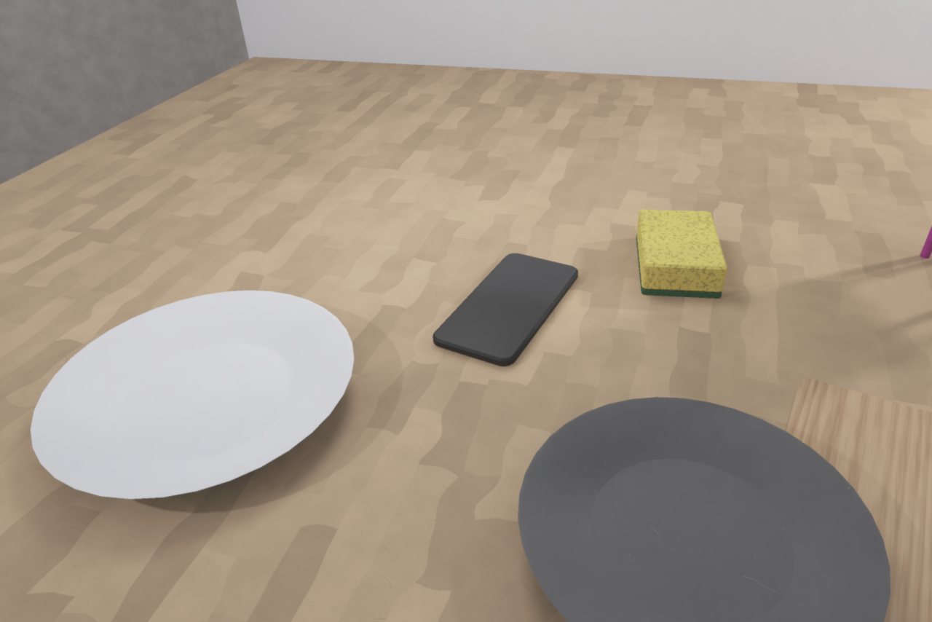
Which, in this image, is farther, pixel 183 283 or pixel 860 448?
pixel 183 283

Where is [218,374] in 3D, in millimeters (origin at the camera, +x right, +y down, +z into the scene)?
(-196, 51, 540)

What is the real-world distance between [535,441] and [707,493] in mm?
115

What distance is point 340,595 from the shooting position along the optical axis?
1.257ft

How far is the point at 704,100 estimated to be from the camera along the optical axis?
101.5 cm

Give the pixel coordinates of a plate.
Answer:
[192, 394]

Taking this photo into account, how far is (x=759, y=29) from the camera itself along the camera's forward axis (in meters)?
1.04

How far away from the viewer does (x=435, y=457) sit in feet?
1.52

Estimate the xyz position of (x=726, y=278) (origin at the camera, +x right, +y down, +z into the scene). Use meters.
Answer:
(0.240, -0.030, 0.626)

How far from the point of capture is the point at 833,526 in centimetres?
38.9

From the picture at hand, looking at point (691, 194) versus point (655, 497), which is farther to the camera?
point (691, 194)

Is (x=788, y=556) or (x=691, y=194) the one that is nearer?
(x=788, y=556)

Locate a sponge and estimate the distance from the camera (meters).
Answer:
(679, 254), 0.601 meters

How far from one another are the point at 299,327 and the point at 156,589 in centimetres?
23.3

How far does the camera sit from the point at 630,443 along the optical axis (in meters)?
0.45

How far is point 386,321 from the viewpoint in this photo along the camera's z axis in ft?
1.95

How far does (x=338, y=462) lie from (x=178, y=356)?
0.19 metres

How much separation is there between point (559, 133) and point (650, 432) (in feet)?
1.89

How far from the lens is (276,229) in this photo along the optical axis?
0.74m
